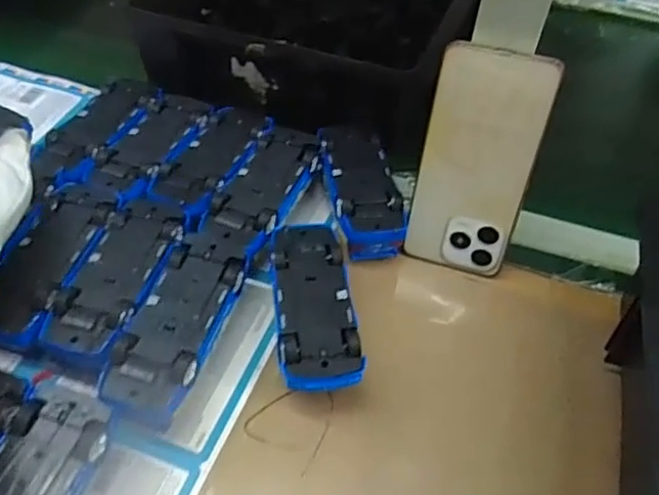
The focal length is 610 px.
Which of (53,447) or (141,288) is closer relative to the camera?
(53,447)

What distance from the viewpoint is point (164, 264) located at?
415mm

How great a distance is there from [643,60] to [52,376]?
1198mm

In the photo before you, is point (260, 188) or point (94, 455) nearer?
point (94, 455)

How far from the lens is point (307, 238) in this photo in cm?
44.2

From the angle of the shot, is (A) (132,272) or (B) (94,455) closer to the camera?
(B) (94,455)

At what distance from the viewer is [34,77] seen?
63.8 cm

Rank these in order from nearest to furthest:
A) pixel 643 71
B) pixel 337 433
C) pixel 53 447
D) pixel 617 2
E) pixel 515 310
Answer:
pixel 53 447, pixel 337 433, pixel 515 310, pixel 617 2, pixel 643 71

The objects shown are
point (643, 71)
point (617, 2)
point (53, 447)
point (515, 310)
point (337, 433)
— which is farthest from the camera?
point (643, 71)

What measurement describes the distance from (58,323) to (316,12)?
1.425ft

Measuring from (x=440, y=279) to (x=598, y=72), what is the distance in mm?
999

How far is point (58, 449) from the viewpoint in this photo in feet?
1.089

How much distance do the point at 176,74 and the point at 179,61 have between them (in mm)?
12

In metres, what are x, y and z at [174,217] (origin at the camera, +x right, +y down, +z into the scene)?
(-0.113, -0.022, 0.447)

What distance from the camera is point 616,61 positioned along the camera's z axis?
1.228 m

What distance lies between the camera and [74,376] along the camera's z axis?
40.7 centimetres

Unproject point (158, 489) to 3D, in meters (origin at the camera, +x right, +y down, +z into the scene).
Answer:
(-0.100, 0.141, 0.358)

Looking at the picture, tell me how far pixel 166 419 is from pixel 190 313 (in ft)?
0.220

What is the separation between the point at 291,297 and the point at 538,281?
0.629 feet

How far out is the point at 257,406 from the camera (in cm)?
39.4

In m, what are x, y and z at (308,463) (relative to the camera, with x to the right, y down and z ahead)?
(-0.013, 0.131, 0.373)

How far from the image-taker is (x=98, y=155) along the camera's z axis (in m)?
0.493

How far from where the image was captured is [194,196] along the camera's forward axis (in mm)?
465
